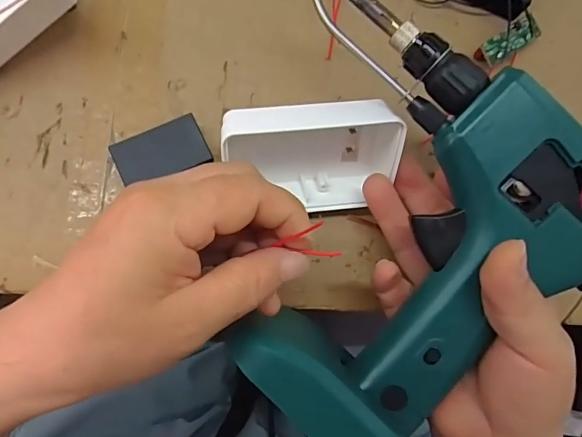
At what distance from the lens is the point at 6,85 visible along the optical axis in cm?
23.6

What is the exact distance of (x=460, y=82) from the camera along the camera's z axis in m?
0.191

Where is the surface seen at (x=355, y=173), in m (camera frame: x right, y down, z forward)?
(0.037, -0.026, 0.248)

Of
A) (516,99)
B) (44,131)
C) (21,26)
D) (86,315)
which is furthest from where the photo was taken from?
(44,131)

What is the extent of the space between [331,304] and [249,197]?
0.115 m

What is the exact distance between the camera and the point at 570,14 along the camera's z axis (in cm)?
28.8

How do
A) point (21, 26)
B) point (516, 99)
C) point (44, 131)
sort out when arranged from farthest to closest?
point (44, 131) → point (21, 26) → point (516, 99)

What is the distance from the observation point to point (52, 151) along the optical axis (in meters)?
0.234

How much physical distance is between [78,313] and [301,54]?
0.649 ft

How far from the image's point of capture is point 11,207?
0.748 ft

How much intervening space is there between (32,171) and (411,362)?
0.221 meters

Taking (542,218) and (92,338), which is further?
(542,218)

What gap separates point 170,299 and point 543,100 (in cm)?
17.2

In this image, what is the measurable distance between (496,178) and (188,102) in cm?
16.8

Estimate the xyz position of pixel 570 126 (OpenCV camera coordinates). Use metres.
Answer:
(0.118, -0.039, 0.188)

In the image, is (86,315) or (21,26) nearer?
(86,315)

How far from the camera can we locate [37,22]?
218mm

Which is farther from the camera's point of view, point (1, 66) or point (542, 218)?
point (1, 66)

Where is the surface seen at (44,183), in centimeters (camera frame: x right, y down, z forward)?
(-13.8, -2.0, 23.1)

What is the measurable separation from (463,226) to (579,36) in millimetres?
189

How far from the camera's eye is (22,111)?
9.24 inches

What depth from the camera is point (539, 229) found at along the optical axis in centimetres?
18.8

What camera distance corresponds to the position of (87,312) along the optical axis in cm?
13.7
